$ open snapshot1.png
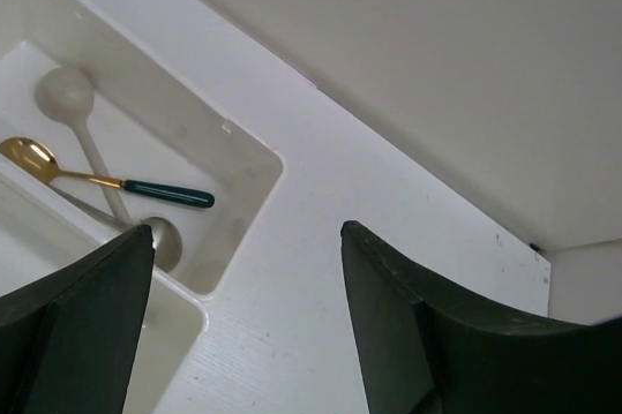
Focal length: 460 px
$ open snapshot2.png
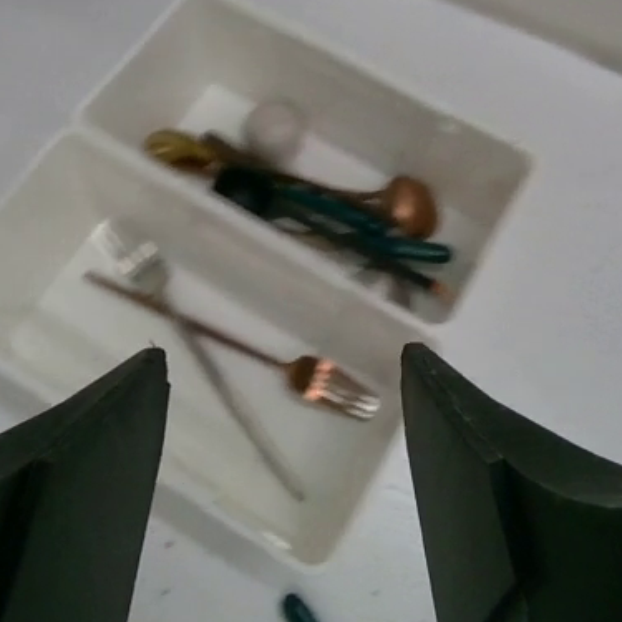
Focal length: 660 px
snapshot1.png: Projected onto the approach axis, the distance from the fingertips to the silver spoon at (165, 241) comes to thirteen centimetres.
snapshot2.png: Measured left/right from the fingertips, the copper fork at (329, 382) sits two centimetres right.
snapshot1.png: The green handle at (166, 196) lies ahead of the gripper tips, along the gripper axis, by seventeen centimetres.
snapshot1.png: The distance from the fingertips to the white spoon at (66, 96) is thirty centimetres.
